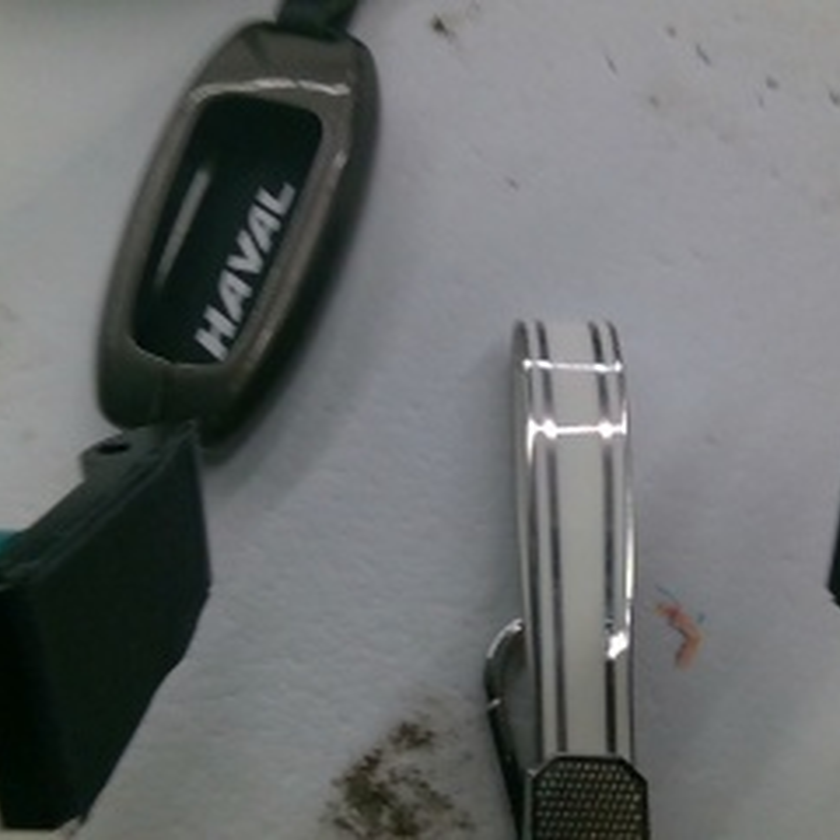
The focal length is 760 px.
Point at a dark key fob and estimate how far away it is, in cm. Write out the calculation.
Location: (250, 190)
Edge pixels: (142, 194), (335, 267)
Size in pixels = sqrt((335 - 142)^2 + (267 - 194)^2) = 206 px
Real size: about 3.7 cm
Depth = focal length * real size / size in pixels = 760 * 3.7 / 206 = 13.7 cm
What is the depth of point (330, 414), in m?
0.14
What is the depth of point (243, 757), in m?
0.13
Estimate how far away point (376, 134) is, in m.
0.15
